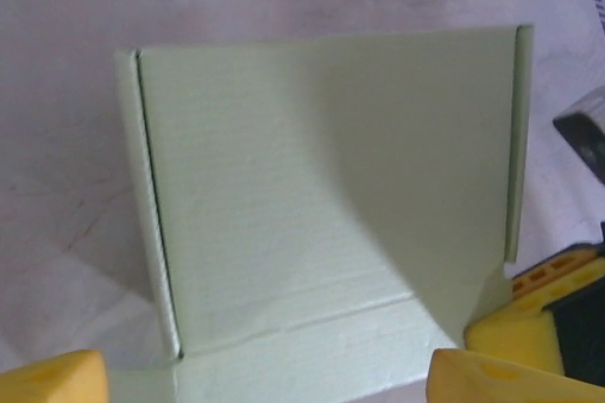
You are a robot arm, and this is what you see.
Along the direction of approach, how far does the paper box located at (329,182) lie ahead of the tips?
The paper box located at (329,182) is 78mm ahead.

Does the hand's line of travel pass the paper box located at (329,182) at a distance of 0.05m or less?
Yes

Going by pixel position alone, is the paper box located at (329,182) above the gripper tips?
Yes.

